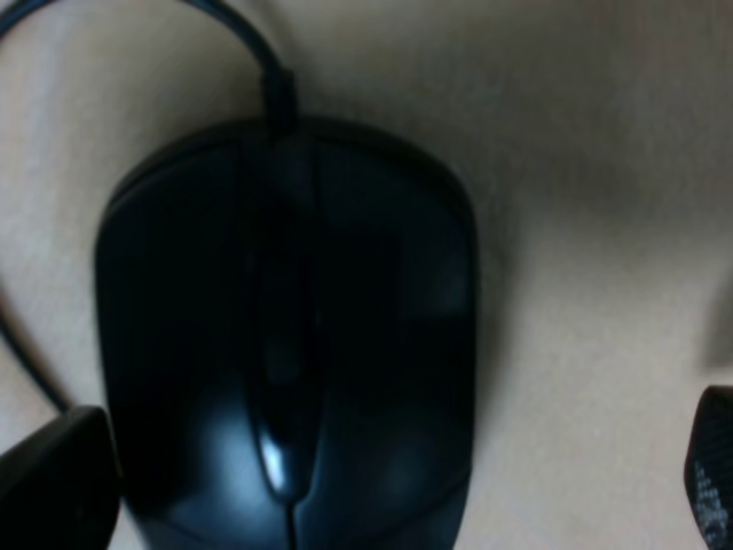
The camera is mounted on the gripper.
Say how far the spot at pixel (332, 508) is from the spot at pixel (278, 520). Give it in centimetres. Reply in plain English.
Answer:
The estimated distance from the spot at pixel (278, 520) to the spot at pixel (332, 508) is 0.9 cm.
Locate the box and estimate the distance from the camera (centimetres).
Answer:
I don't see the box anywhere in the frame.
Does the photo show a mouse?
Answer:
yes
